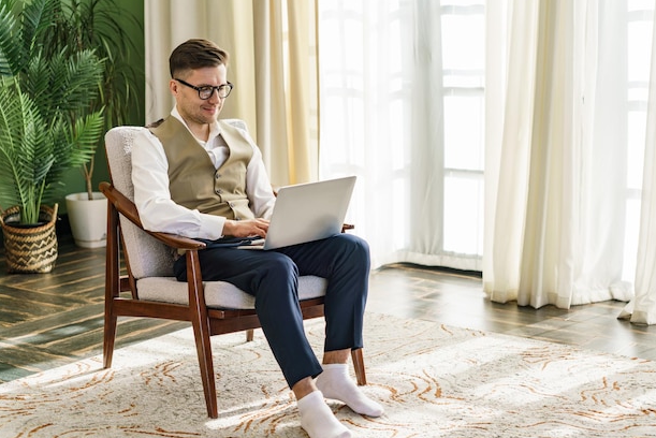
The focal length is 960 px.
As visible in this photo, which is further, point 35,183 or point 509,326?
point 35,183

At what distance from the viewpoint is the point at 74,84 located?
4776 mm

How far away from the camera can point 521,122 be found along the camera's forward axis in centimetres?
394

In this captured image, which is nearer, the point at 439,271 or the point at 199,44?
the point at 199,44

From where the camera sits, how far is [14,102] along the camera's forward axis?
4674 mm

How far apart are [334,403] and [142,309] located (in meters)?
0.67

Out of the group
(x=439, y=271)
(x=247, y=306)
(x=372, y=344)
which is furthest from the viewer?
(x=439, y=271)

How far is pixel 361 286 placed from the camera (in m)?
2.83

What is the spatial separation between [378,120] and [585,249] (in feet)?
3.88

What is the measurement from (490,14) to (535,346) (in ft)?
4.77

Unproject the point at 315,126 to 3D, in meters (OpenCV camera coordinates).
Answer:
(-0.06, -0.45, 4.61)

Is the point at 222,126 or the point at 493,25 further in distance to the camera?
the point at 493,25

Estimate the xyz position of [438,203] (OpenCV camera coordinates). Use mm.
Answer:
(537, -76, 4644)

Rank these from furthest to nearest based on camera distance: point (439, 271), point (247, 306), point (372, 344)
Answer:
point (439, 271) > point (372, 344) > point (247, 306)

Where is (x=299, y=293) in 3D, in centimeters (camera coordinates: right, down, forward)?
(-9, 22, 286)

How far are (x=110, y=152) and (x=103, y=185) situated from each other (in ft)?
0.35

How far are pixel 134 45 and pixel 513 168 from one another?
8.79ft

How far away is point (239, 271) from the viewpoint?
2.75m

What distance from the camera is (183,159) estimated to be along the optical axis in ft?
9.79

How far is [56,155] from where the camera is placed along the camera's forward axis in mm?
4698

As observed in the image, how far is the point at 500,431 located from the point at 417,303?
145cm

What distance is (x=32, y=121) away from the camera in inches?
179

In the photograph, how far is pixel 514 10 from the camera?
3883 mm
